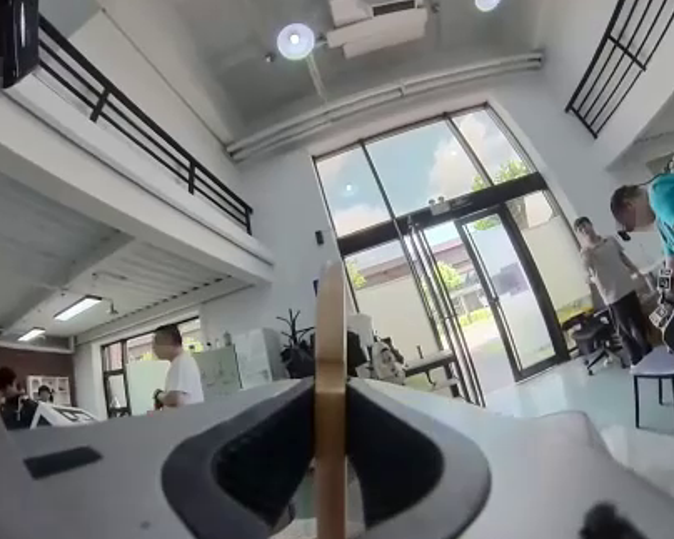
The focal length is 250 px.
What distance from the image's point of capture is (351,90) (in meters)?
3.942

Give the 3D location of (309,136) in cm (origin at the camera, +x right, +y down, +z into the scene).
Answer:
(-49.0, -238.7, 413.8)

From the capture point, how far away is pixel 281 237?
377.9 centimetres

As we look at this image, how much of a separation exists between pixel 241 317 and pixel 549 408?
3.930 meters

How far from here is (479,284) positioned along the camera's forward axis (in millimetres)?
3235

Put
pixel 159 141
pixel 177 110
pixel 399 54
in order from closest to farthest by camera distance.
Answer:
pixel 159 141 → pixel 177 110 → pixel 399 54

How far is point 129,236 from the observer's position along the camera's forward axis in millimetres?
1861

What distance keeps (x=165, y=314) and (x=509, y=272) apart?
5542 mm

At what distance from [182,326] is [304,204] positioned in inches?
122.04

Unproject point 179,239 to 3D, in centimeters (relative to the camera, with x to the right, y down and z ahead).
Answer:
(-135.2, -24.7, 193.7)

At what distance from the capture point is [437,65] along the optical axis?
12.262 feet

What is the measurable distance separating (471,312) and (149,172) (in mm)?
3874

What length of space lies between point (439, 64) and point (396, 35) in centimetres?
133.6

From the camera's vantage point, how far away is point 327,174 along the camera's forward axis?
13.768ft

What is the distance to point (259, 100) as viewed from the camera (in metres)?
4.159

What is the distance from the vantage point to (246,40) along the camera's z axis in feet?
9.984

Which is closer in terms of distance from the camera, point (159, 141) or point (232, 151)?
point (159, 141)

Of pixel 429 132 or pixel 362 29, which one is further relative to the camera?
pixel 429 132

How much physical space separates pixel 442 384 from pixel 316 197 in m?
3.176

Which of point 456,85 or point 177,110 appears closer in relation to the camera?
point 177,110

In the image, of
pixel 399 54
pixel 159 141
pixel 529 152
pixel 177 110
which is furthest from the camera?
pixel 399 54

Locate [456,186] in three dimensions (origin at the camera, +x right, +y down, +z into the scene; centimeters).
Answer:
(190.9, -131.6, 367.6)

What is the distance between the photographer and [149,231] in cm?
169.2
